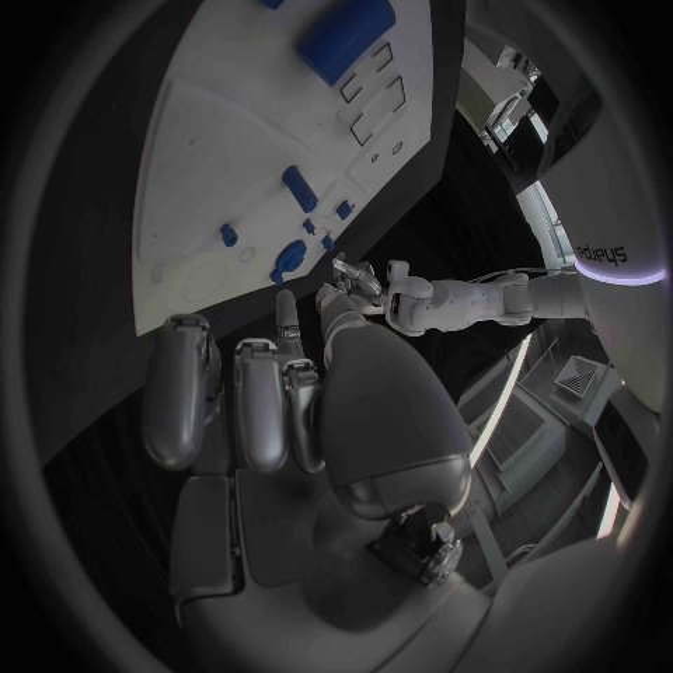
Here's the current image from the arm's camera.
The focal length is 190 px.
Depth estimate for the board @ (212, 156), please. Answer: approx. 3.4 inches
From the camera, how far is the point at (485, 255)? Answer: approx. 44.5 inches
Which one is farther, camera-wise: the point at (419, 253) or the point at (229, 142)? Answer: the point at (419, 253)
